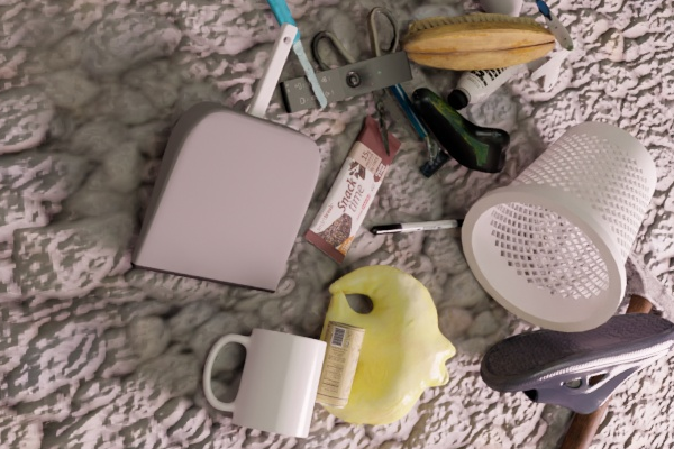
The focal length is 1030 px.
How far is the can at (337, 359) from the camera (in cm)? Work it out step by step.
Edge pixels: (345, 323), (327, 407)
Actual span across the view ≈ 8.6 cm
Span in pixels = √((345 - 327)² + (407 - 323)²) = 86 px
Depth = focal length × actual span / span in pixels = 1030 × 8.6 / 86 = 103.0 cm
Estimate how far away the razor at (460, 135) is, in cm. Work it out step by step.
Edge pixels: (411, 101), (506, 153)
Actual span across the view ≈ 12.3 cm
Span in pixels = √((506 - 411)² + (153 - 101)²) = 108 px
Depth = focal length × actual span / span in pixels = 1030 × 12.3 / 108 = 117.3 cm
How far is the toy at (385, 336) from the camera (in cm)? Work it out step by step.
Edge pixels: (385, 265), (385, 424)
Actual span across the view ≈ 16.8 cm
Span in pixels = 424 - 265 = 159 px
Depth = focal length × actual span / span in pixels = 1030 × 16.8 / 159 = 108.8 cm
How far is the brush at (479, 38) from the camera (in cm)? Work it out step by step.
Edge pixels: (402, 45), (555, 37)
Actual span across the view ≈ 17.8 cm
Span in pixels = √((555 - 402)² + (45 - 37)²) = 153 px
Depth = focal length × actual span / span in pixels = 1030 × 17.8 / 153 = 119.8 cm
